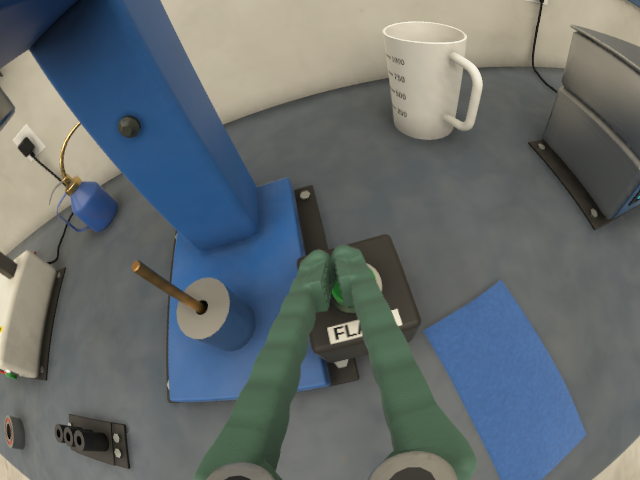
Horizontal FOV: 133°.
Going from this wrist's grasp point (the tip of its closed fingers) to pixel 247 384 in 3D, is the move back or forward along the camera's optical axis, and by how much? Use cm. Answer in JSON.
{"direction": "back", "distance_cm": 9.6}

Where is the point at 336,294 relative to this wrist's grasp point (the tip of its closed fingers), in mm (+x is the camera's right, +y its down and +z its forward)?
(3, 20, 11)

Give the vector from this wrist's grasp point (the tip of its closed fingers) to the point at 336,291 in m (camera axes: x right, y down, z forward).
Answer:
(0.003, 0.018, 0.012)

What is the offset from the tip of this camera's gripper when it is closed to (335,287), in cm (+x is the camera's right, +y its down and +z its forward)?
(0.2, 1.5, 1.3)

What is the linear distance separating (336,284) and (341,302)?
0.013 m

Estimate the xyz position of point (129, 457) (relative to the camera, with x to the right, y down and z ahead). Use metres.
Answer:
(-0.229, 0.262, 0.200)

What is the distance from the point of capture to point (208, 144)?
0.653 ft

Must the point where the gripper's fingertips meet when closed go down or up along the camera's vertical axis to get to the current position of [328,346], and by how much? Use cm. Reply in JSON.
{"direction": "down", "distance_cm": 5.5}

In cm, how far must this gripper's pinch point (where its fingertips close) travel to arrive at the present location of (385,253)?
5.3

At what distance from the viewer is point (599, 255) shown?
21.2cm

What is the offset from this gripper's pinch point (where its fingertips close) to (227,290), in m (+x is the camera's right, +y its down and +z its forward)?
(-0.081, 0.022, 0.033)

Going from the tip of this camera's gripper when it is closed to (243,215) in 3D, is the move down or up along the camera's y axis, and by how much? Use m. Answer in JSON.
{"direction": "up", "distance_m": 0.041}

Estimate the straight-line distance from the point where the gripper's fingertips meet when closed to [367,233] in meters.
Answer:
0.137

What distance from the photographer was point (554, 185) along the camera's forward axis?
276mm

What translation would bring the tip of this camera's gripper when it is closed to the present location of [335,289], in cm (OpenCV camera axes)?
(0.2, 1.6, 1.3)

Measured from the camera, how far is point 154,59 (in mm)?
127

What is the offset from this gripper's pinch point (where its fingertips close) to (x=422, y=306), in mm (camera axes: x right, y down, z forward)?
(89, 46, 72)

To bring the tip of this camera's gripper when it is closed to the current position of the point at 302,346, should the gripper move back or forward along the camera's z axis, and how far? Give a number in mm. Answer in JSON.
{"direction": "back", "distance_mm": 70}
